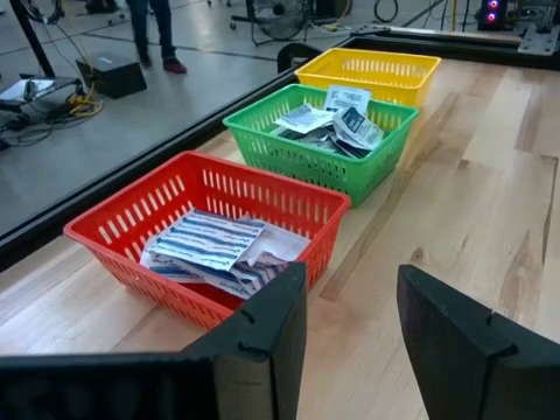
1. Which of the point at [210, 228] and the point at [34, 186] is at the front, depth-wise?
A) the point at [210, 228]
B) the point at [34, 186]
A)
2. Please tell me the depth of the point at [392, 33] as seen from the camera.
A) 71.5 centimeters
B) 105.5 centimeters
A)
3. What's the spatial distance between the point at [34, 186] and the point at [210, 228]?
A) 214.0 centimeters
B) 103.9 centimeters
A)
4. What depth would a depth sensor at the camera report for the point at [211, 53]?
A) 202.6 centimeters
B) 686.3 centimeters
C) 110.0 centimeters
D) 372.8 centimeters
D)
